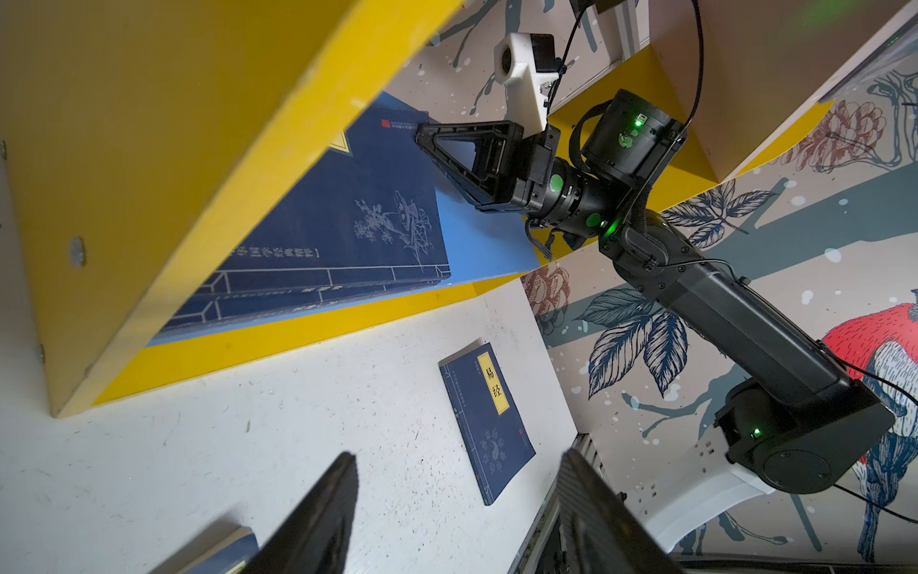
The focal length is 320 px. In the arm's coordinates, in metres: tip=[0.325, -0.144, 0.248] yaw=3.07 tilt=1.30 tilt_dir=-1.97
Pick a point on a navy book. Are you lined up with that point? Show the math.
Navy book: pixel (492, 429)
Spot straight below the gripper: (181, 522)
Error right in the picture: about 0.350 m
Error up in the picture: about 0.126 m
Picture right, in the arm's axes = (cos(yaw), sin(yaw)) = (cos(3.07), sin(3.07)) = (-0.997, 0.072)
Picture up, in the arm's axes = (-sin(yaw), cos(yaw)) = (-0.072, -0.997)
Move = error right * picture right + error up * picture up = 0.350 * (-0.997, 0.072) + 0.126 * (-0.072, -0.997) = (-0.358, -0.100) m
Goal = tip + move = (0.325, -0.144) + (-0.358, -0.100) = (-0.033, -0.244) m
Length of the move = sqrt((-0.358)^2 + (-0.100)^2) = 0.372 m
Lined up (within 0.02 m)? 0.372 >= 0.02, so no
